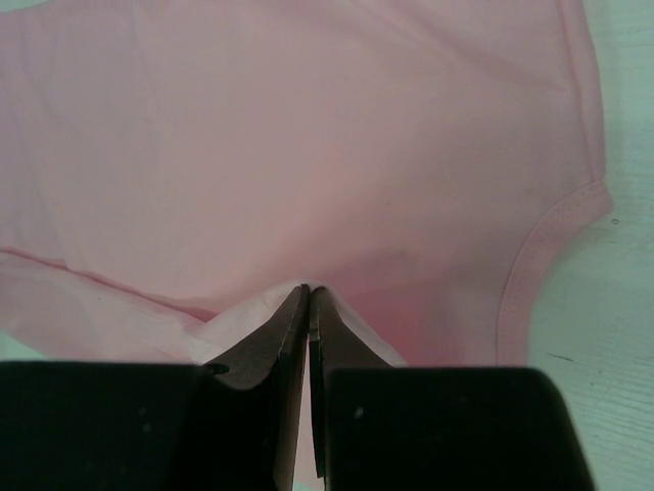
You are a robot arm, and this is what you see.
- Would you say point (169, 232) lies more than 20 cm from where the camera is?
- yes
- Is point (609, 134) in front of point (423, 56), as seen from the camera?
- yes
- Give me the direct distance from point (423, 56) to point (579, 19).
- 6.5 cm
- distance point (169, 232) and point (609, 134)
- 28.1 cm
